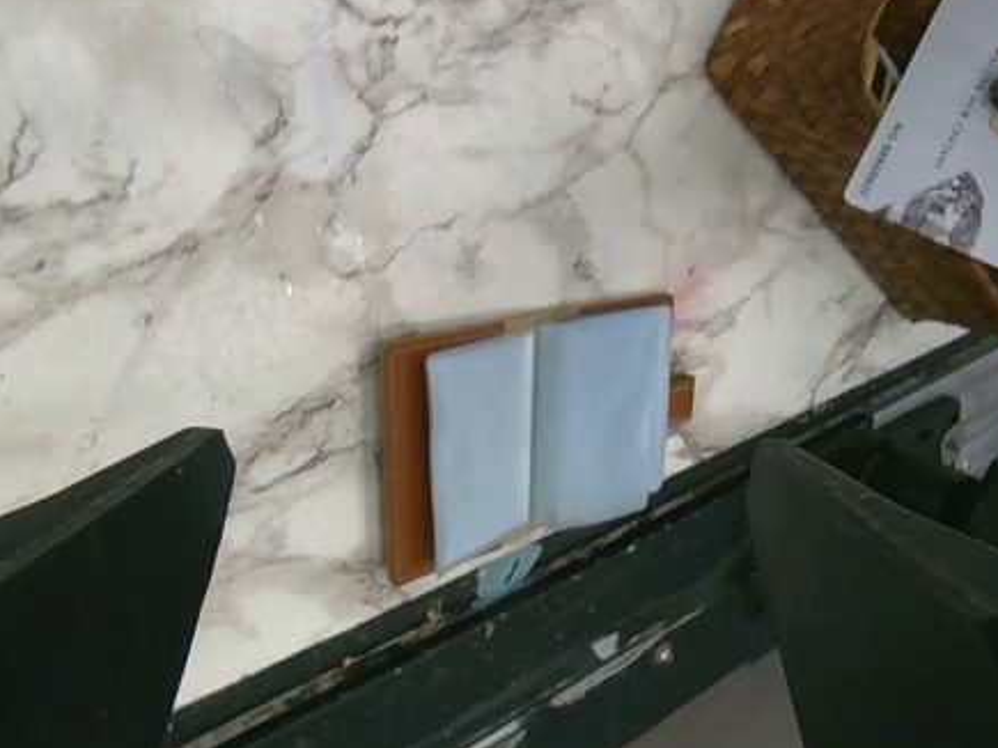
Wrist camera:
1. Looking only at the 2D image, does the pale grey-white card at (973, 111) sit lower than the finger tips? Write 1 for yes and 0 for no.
0
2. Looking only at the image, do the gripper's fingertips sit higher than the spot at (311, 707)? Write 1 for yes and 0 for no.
1
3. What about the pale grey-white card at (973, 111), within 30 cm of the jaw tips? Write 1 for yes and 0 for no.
1
